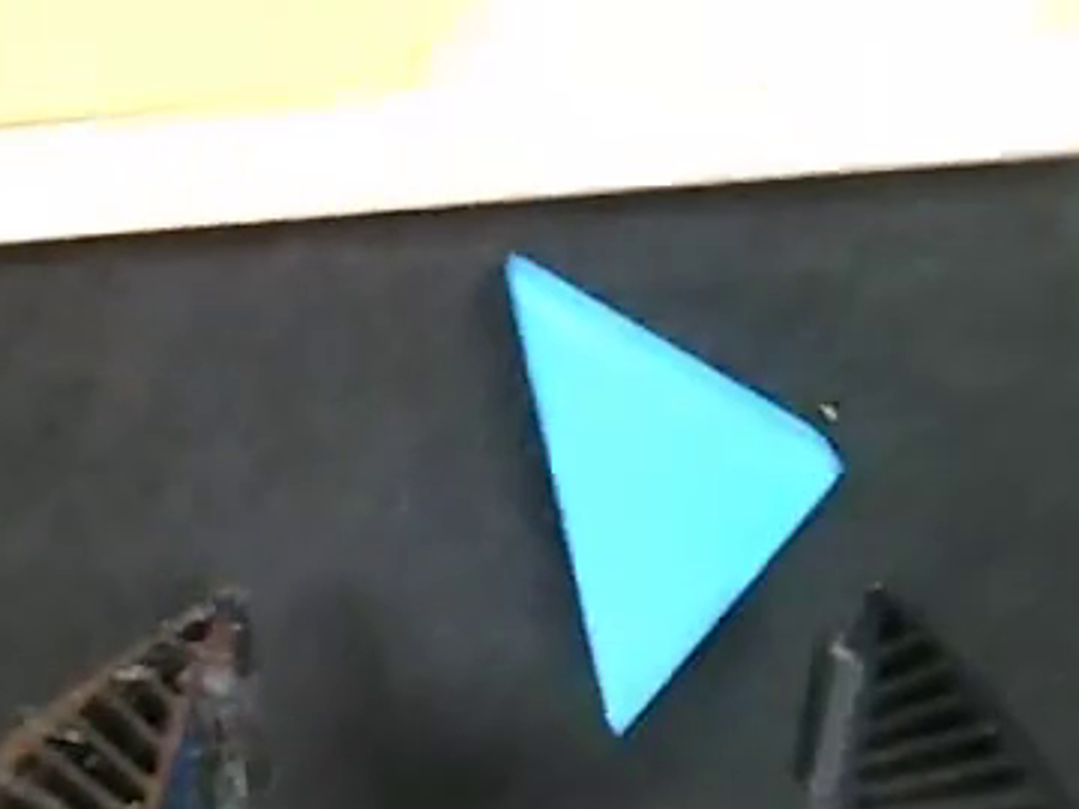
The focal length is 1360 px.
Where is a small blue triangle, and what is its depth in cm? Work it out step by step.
Pixel: (687, 474)
Edges: (555, 496), (818, 436)
Apparent size = √((818 − 555)² + (496 − 436)²) = 270 px
Actual size ≈ 2.5 cm
Distance = focal length × actual size / apparent size = 1360 × 2.5 / 270 = 12.6 cm
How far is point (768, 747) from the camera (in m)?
0.15
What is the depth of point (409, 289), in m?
0.13
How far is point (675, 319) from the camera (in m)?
0.13
